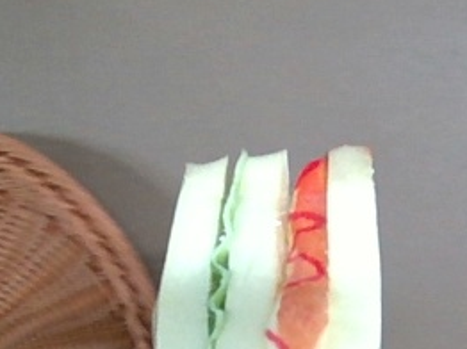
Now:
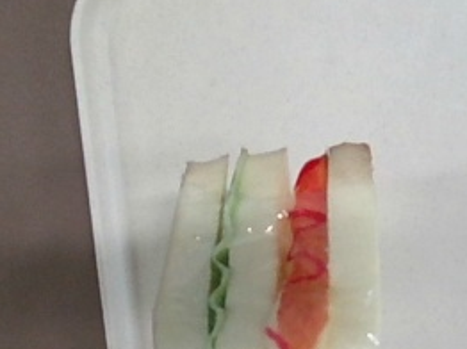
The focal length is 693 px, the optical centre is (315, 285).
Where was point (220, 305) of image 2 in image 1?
moved
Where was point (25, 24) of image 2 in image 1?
out of view
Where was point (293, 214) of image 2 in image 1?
moved
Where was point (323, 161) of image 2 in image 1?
moved
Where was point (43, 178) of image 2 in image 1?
out of view
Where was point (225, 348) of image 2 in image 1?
moved
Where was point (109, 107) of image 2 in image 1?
out of view
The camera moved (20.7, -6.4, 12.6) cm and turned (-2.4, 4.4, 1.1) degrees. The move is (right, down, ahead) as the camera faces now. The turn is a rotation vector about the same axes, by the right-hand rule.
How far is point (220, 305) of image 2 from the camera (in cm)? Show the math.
Match in image 1: it moved, so can't triangulate
Depth ≈ 14.1 cm
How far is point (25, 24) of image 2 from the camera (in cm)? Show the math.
Match in image 1: out of view, so can't triangulate
Depth ≈ 25.8 cm
